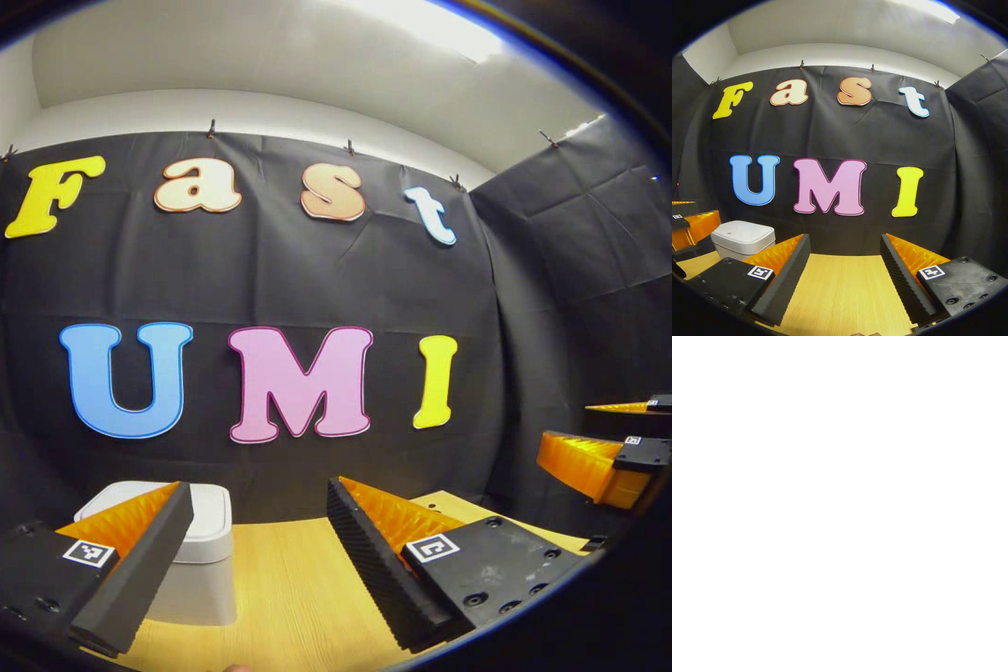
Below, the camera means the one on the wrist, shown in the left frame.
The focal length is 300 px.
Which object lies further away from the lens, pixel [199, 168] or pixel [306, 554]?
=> Pixel [199, 168].
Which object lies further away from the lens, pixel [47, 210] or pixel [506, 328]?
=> Pixel [506, 328].
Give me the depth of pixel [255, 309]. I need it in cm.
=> 67.8 centimetres.
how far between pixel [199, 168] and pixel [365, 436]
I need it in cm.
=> 97.4 centimetres.
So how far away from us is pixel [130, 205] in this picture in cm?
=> 57.1 centimetres.
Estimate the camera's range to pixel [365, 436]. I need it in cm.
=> 77.2 centimetres.
